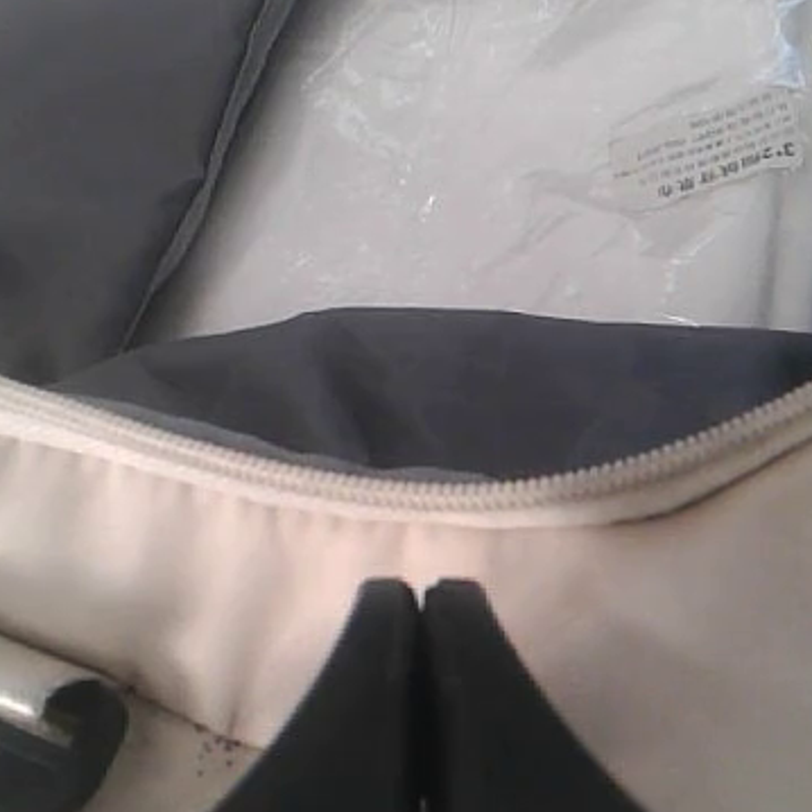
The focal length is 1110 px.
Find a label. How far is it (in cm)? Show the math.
Position in the image: (690, 154)
Opposite edges: (614, 178), (797, 125)
Size in pixels = √((797 - 614)² + (178 - 125)²) = 191 px
True size ≈ 4.9 cm
Depth = focal length · true size / size in pixels = 1110 · 4.9 / 191 = 28.5 cm
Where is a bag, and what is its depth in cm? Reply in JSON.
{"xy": [114, 595], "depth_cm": 14.8}
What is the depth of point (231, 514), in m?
0.145
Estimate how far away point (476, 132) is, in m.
0.332
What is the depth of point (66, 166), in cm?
31.0
